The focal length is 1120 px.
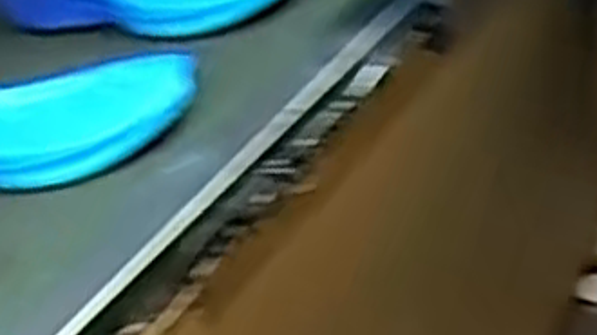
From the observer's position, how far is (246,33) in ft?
2.407

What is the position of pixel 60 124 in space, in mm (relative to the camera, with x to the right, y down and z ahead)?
(-137, -25, 646)

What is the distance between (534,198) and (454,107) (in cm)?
22.9

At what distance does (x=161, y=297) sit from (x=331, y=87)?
0.558 ft

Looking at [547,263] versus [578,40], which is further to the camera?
[547,263]

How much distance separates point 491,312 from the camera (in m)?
1.030

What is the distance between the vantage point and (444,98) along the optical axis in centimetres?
84.9

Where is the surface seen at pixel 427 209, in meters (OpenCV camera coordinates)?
(0.108, 0.035, 0.931)

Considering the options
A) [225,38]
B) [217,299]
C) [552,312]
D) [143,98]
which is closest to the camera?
[217,299]

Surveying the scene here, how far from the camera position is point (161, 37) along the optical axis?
0.777 meters

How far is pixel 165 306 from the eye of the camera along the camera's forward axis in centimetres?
55.5

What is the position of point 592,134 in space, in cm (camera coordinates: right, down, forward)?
(29.0, -3.2, 109.3)

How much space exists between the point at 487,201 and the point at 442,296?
92 millimetres

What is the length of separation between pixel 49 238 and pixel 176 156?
0.308 ft

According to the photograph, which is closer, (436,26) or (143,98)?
(143,98)

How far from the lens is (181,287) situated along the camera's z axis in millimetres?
565

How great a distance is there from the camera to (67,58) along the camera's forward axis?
2.743 feet

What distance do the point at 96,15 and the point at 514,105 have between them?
1.175ft

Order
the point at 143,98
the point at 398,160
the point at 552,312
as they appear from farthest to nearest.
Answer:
the point at 552,312 > the point at 398,160 > the point at 143,98

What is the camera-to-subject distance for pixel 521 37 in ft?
2.916

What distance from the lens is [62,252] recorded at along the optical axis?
22.56 inches

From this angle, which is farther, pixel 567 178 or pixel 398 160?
pixel 567 178

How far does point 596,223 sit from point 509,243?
0.459 ft
